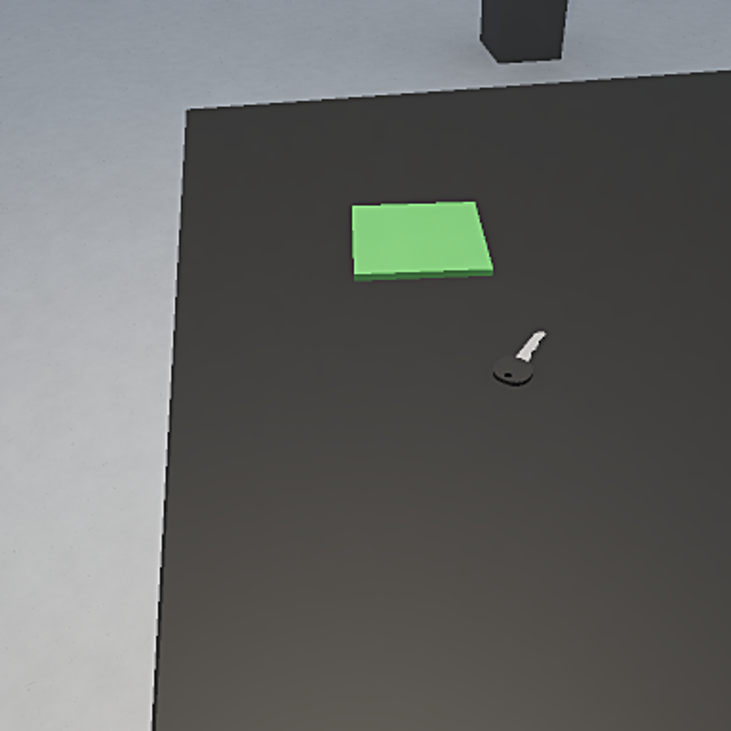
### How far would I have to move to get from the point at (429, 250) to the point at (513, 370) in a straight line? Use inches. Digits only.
5

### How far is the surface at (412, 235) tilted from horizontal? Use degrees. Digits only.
0

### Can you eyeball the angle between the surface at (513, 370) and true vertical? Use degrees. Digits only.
89

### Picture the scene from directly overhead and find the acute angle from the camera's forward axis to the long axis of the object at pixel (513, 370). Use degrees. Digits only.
36

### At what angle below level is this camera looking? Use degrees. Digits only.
40

